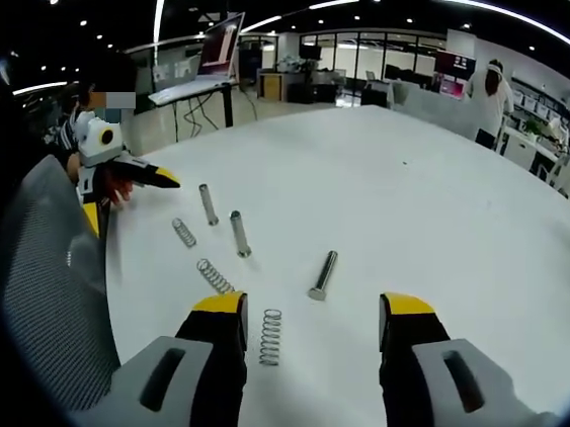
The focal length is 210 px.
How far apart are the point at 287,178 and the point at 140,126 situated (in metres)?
4.374

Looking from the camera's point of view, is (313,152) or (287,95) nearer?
(313,152)

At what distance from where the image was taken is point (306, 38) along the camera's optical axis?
4.804 meters

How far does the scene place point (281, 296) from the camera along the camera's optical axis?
0.203 meters

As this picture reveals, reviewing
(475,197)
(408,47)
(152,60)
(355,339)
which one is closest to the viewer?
(355,339)

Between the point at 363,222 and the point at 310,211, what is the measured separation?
0.255ft

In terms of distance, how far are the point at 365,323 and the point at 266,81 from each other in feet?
17.802

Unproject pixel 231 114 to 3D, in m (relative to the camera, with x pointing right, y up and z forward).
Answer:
(-0.247, 0.435, 0.867)

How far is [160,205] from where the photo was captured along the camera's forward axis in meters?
0.334

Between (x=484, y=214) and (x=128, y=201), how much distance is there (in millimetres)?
700

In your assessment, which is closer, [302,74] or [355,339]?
[355,339]

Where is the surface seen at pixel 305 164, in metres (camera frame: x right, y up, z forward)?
(0.041, 0.100, 0.430)

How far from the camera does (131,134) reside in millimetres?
2970

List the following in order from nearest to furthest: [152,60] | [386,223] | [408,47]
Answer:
[386,223] → [408,47] → [152,60]

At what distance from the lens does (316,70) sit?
4214 mm

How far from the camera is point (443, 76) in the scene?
2293 millimetres

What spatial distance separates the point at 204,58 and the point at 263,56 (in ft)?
18.308

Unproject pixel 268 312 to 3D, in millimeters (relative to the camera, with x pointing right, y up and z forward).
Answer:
(-17, -94, 190)

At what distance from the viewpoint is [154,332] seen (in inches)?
6.46

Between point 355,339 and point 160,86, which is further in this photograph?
point 160,86

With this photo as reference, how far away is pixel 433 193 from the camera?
33.5 centimetres

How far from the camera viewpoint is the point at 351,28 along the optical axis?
391.3cm

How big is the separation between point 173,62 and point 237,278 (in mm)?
5939
